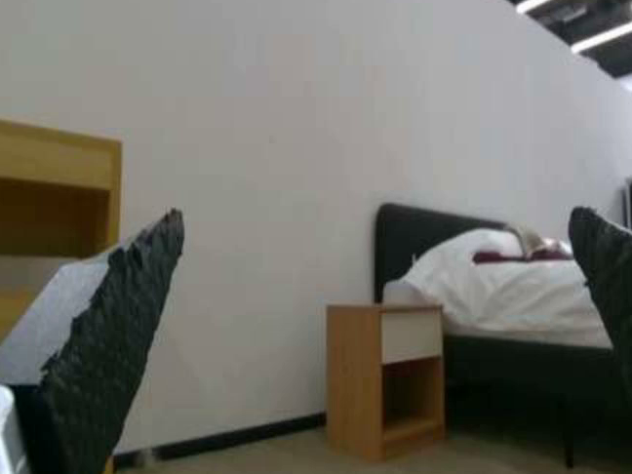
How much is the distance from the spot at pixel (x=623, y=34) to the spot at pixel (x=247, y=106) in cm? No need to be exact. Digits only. 577
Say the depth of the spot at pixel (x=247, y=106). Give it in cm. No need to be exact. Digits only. 200
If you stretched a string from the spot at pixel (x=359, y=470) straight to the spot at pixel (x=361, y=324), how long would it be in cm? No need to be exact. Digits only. 39
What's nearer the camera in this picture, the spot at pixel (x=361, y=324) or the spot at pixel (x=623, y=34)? spot at pixel (x=361, y=324)
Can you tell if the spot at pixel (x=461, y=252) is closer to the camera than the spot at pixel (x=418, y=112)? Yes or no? Yes
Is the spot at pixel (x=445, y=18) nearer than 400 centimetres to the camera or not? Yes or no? Yes
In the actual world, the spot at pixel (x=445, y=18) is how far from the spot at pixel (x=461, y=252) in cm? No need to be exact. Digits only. 120
